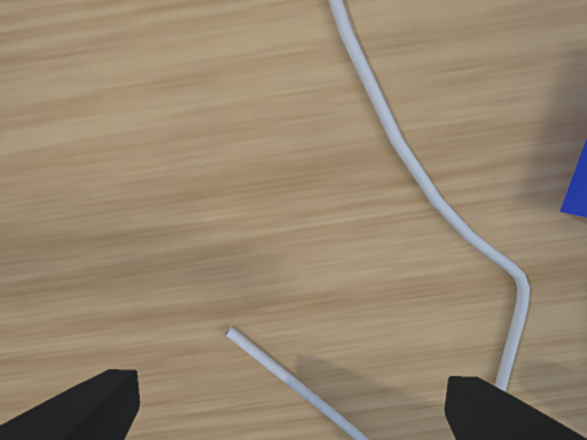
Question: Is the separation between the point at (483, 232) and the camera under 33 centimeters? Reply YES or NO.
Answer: YES

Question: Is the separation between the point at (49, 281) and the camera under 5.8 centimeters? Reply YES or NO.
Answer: NO

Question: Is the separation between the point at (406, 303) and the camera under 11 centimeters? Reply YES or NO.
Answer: NO

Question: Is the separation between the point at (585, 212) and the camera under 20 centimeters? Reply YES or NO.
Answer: YES

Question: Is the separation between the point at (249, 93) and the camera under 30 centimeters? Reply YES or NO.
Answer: YES

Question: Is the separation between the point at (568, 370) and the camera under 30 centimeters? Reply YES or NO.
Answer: YES

